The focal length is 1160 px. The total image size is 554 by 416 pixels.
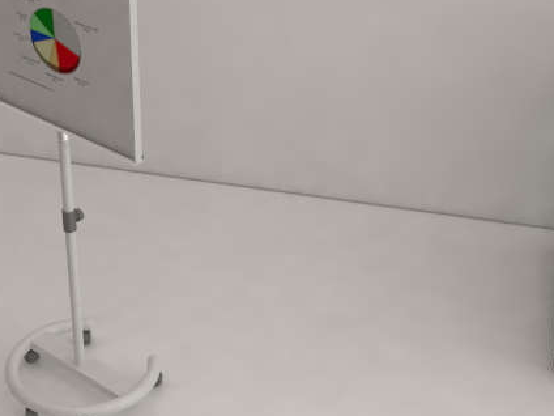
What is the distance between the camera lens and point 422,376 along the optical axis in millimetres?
4220

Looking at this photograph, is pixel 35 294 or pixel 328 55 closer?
pixel 35 294

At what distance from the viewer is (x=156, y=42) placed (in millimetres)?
5109

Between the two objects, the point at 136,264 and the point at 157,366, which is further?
the point at 136,264

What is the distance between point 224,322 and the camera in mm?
4461

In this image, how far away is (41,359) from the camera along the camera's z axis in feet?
13.9

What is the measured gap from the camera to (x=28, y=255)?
4818 millimetres

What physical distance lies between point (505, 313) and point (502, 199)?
713 millimetres

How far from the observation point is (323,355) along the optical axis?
431 centimetres

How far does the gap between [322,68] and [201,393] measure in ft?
5.29

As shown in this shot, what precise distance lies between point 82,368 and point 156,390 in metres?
0.28

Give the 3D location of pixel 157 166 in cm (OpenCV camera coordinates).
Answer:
(-56, -19, 543)

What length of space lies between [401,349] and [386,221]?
922 mm

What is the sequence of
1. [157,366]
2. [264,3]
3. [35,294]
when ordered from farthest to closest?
[264,3] → [35,294] → [157,366]

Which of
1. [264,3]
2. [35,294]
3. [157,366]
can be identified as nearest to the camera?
[157,366]

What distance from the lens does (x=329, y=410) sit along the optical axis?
4.04 meters

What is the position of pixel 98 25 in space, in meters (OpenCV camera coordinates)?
(-0.50, -0.51, 3.25)

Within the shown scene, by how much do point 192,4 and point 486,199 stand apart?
1.54 m

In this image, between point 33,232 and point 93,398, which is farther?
point 33,232

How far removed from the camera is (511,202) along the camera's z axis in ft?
16.8

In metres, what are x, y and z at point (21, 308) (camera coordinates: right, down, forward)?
(-1.00, 0.39, 4.49)

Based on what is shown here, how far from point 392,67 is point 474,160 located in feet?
1.80

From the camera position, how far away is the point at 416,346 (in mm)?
4376
